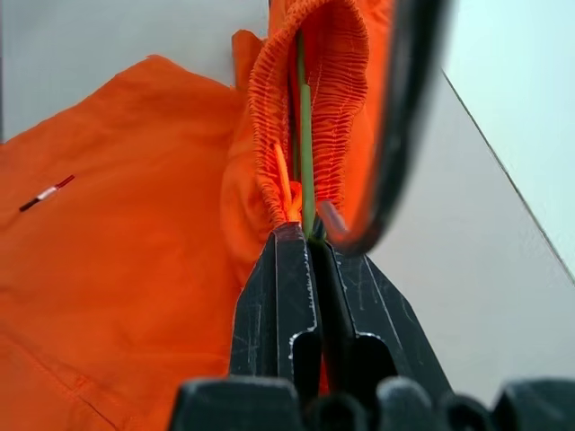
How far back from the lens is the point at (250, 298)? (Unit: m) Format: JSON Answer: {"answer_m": 0.066}
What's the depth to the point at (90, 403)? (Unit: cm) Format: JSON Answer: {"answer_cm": 19.6}
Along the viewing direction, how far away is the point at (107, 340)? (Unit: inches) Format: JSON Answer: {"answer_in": 8.3}
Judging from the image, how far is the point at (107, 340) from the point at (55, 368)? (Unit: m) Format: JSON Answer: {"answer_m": 0.030}
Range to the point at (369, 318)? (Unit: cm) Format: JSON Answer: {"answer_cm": 6.1}
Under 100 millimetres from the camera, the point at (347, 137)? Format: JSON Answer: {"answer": false}
